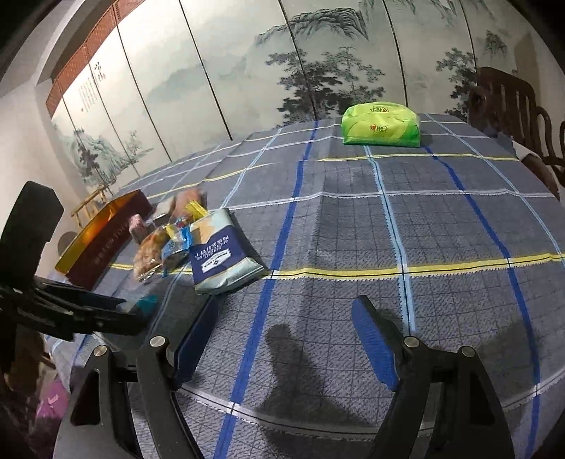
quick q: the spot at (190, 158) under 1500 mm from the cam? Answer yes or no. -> yes
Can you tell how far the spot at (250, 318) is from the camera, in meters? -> 0.15 m
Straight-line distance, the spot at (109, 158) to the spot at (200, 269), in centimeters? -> 201 cm
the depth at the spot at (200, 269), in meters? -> 0.18 m
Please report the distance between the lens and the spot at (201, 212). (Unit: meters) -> 0.26 m
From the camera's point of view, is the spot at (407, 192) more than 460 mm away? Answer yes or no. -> no
